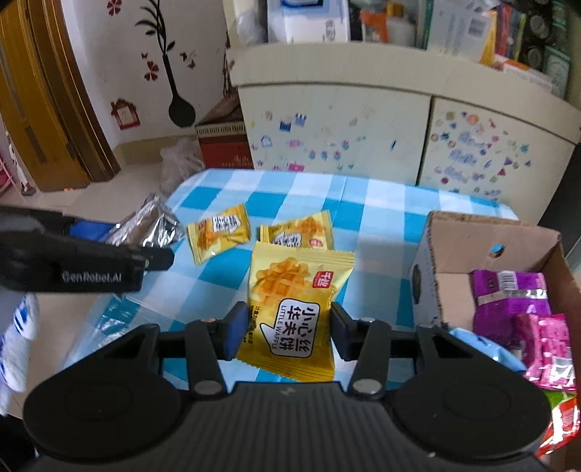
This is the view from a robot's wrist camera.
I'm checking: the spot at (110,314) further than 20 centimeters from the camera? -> Yes.
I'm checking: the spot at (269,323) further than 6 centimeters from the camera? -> Yes.
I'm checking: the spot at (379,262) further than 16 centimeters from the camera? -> Yes.
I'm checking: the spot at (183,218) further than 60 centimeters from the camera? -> No.
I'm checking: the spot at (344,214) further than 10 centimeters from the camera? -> Yes.
